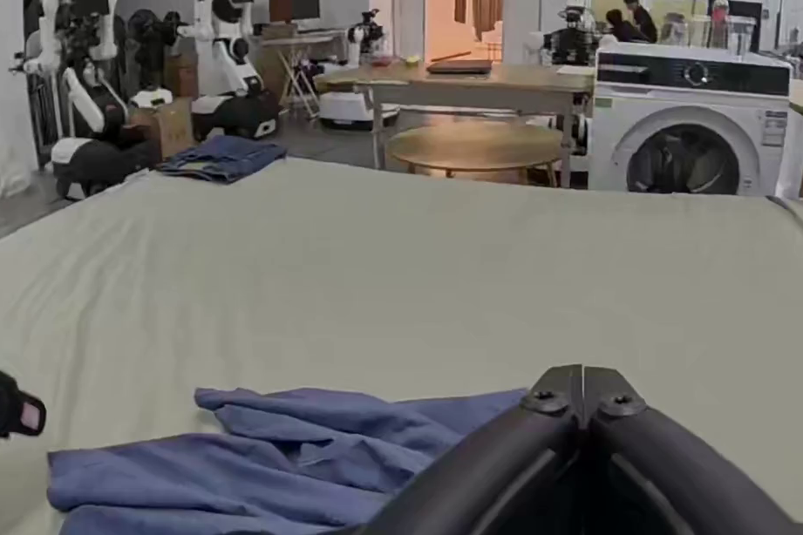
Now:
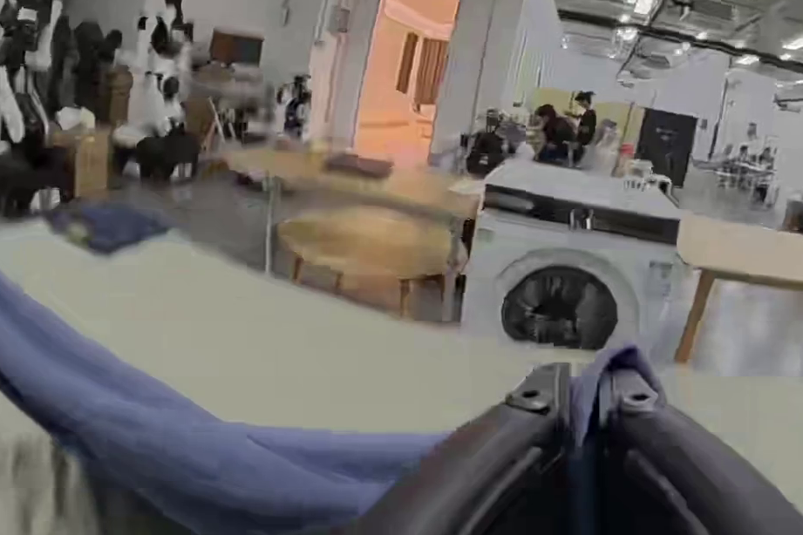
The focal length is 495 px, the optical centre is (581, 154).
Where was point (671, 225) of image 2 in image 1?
[783, 73]
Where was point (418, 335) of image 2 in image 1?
[566, 193]
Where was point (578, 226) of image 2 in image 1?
[693, 83]
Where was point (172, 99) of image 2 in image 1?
[243, 61]
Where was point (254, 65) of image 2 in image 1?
[314, 17]
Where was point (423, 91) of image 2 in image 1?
[481, 17]
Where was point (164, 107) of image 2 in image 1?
[237, 70]
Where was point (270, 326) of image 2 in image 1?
[421, 204]
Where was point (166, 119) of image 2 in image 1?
[241, 80]
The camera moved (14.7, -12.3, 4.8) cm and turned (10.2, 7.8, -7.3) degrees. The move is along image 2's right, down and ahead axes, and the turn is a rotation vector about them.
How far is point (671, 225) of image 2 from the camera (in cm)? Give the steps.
Match in image 1: (783, 73)
Lens distortion: too large to triangulate
Estimated depth: about 140.4 cm
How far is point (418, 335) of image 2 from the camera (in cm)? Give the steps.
Match in image 1: (566, 193)
Lens distortion: too large to triangulate
Estimated depth: about 95.5 cm
